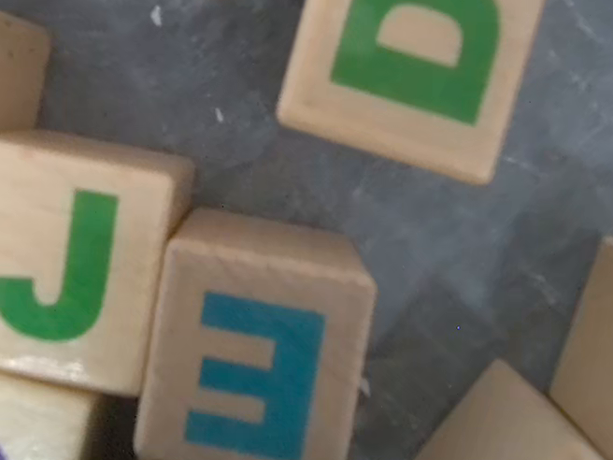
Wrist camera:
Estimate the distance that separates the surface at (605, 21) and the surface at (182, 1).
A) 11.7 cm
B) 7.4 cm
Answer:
B)
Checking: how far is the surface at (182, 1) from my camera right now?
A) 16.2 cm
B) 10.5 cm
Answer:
B)
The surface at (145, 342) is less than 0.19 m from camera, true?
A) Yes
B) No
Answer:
A)
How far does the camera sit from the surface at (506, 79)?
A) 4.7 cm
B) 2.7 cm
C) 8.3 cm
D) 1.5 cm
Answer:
C)
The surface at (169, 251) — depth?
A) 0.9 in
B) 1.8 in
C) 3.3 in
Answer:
C)
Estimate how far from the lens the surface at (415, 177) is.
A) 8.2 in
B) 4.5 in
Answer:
B)
